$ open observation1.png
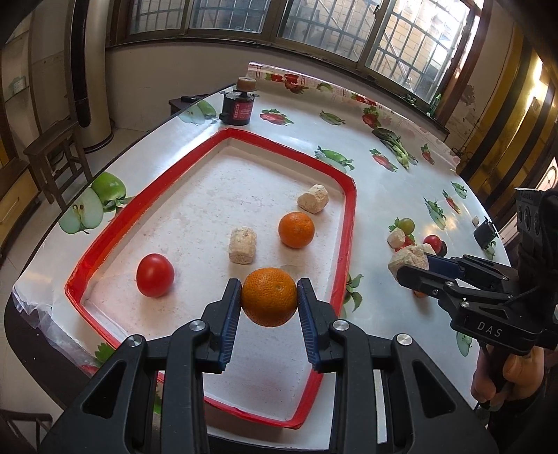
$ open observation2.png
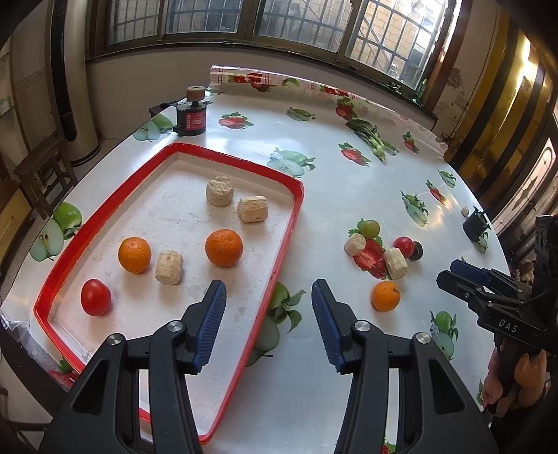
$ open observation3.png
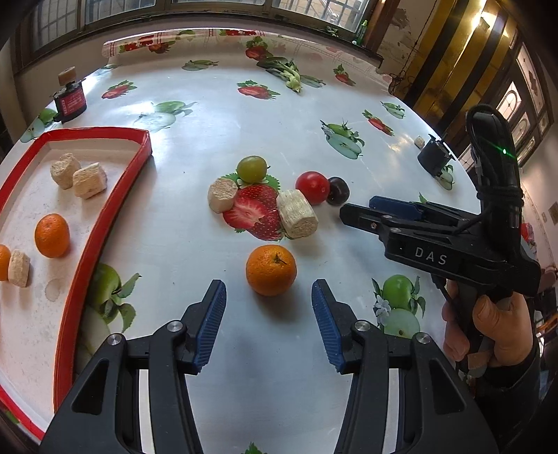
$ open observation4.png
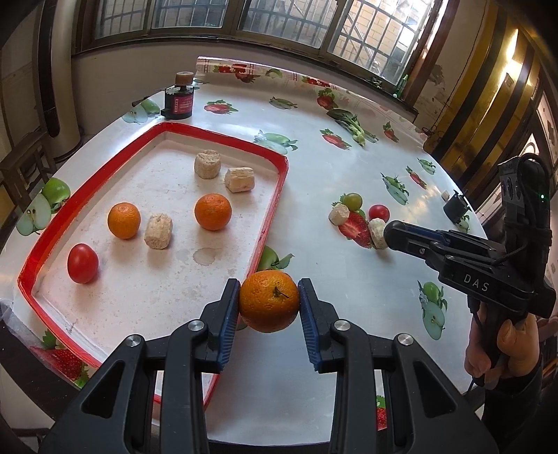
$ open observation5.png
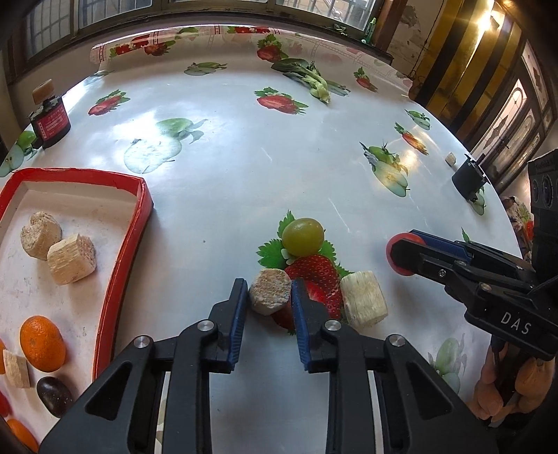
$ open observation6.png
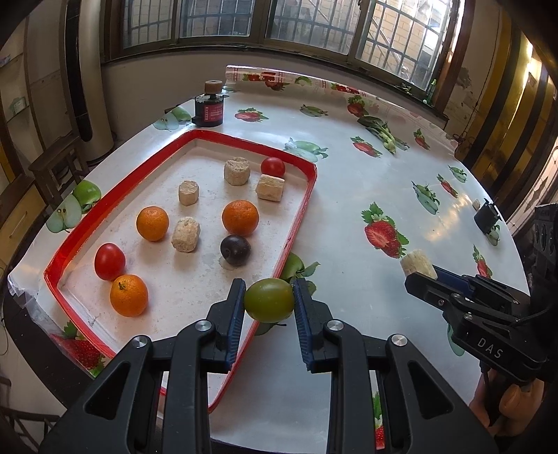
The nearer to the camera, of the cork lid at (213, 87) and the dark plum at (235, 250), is the dark plum.
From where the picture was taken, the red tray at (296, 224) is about 209 mm away.
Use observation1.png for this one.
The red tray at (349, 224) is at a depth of 230 mm.
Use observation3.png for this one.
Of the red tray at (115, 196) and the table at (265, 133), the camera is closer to the red tray.
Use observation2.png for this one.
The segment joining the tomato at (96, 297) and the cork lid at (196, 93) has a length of 335 mm.
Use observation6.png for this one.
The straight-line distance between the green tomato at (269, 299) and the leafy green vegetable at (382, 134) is 542 mm.
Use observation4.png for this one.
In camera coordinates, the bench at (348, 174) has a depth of 359 mm.
